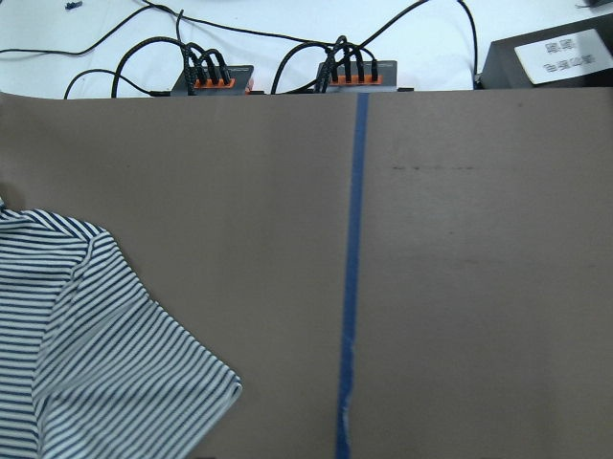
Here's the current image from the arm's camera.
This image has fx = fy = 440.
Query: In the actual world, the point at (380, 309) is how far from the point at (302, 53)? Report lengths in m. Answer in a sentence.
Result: The direct distance between the point at (380, 309) and the point at (302, 53) works out to 0.373 m.
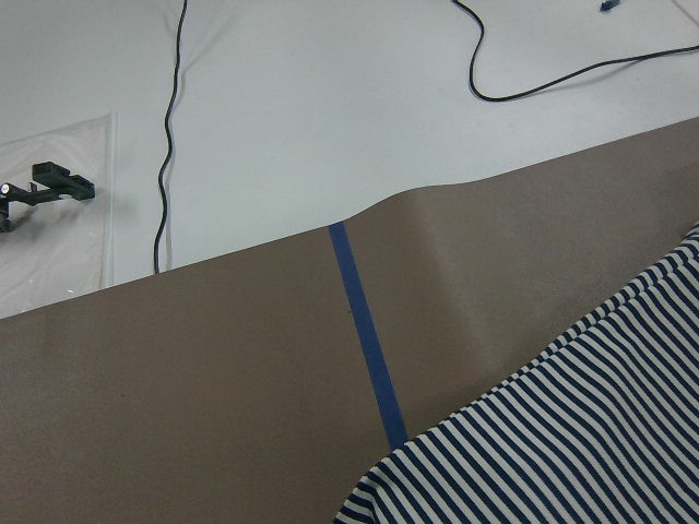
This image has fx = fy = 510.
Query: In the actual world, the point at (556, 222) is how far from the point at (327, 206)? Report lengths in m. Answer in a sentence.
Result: The direct distance between the point at (556, 222) and the point at (327, 206) works out to 0.219 m.
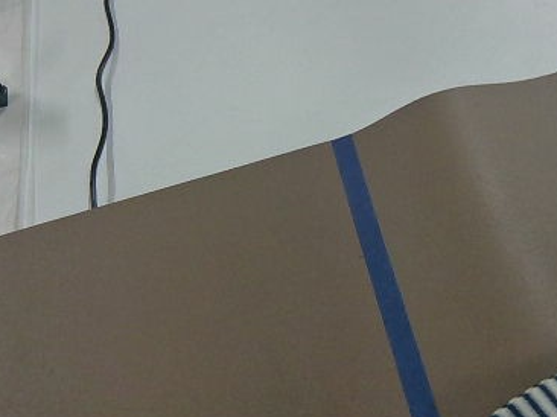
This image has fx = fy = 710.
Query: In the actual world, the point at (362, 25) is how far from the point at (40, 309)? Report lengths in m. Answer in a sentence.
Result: The direct distance between the point at (362, 25) and the point at (40, 309) works out to 0.300 m.
